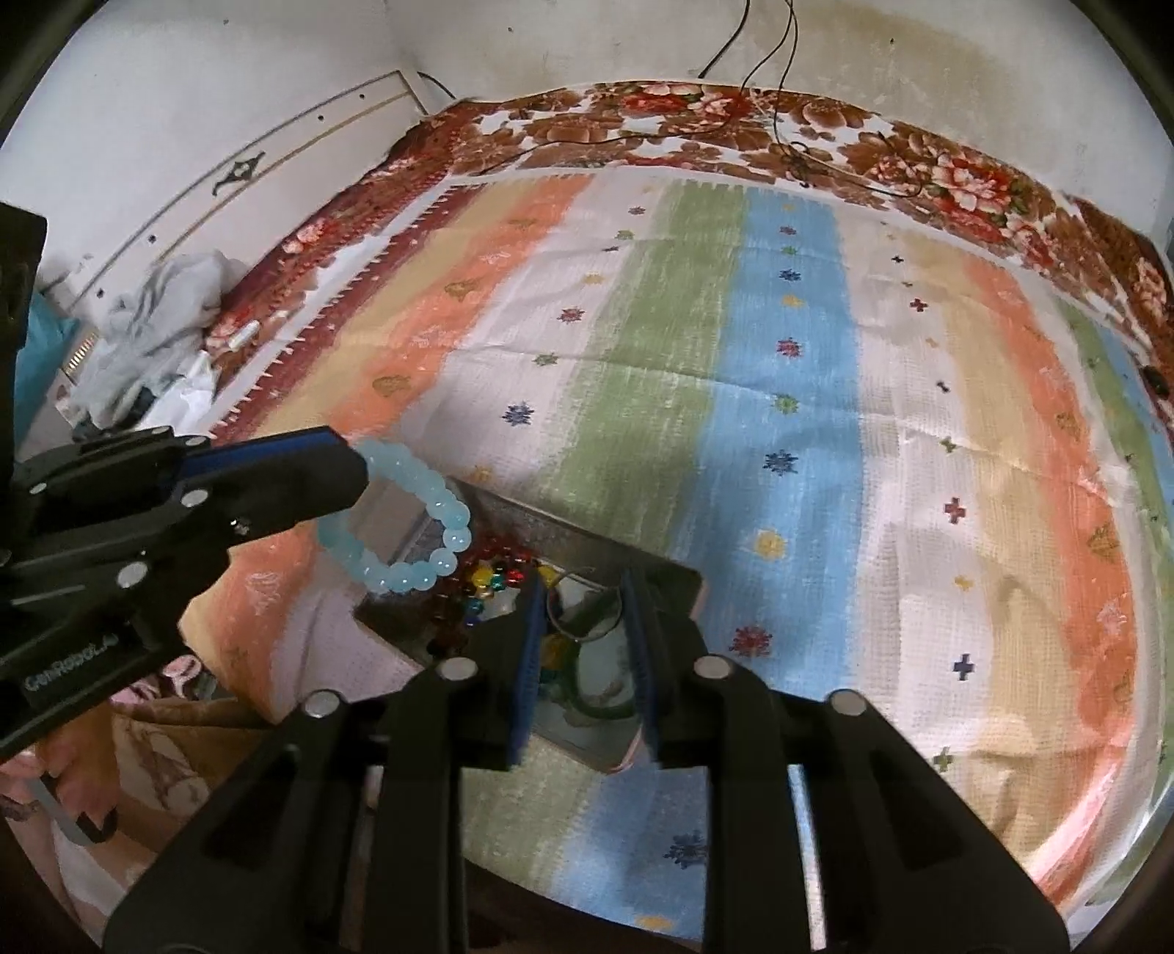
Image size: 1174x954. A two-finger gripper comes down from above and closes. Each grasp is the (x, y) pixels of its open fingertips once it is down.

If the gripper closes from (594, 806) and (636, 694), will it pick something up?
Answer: Yes

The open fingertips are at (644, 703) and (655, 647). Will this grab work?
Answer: No

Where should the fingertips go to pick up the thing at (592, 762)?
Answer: [[594, 789], [597, 716]]

